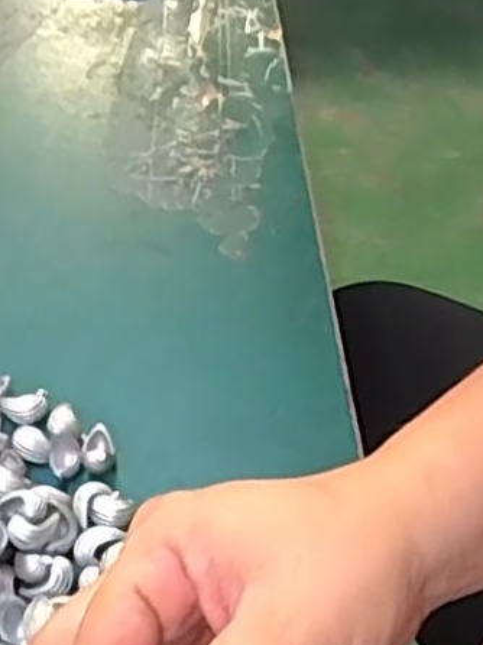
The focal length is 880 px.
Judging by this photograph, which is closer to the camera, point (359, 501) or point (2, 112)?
point (359, 501)

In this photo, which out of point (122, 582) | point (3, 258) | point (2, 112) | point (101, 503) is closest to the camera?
point (122, 582)

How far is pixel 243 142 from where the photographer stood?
0.46m

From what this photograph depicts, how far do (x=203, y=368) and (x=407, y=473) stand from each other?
148 mm

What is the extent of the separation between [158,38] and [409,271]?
3.054 ft

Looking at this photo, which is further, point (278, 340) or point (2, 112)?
point (2, 112)

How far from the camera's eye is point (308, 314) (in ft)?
1.28

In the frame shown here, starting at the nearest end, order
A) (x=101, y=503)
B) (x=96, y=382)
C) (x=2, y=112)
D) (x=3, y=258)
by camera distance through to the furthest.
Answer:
(x=101, y=503), (x=96, y=382), (x=3, y=258), (x=2, y=112)

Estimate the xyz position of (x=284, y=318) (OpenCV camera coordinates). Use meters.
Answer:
(0.019, -0.002, 0.392)

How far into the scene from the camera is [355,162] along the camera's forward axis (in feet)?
4.77

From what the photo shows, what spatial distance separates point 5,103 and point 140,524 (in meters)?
0.32

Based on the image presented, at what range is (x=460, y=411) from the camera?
0.919ft

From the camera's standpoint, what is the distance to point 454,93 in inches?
62.70

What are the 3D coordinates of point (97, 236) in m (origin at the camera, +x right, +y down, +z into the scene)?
(-0.071, -0.042, 0.427)

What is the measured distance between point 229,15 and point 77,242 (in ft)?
0.61

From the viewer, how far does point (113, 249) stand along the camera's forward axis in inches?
16.63

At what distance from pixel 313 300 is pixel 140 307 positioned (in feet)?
0.26

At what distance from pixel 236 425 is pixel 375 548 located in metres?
0.14

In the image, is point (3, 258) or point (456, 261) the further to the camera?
point (456, 261)

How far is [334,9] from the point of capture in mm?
1801

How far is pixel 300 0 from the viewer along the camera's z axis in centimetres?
179.0

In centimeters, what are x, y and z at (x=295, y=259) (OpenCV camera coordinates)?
(2.5, -3.0, 40.9)

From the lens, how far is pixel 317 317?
390 mm
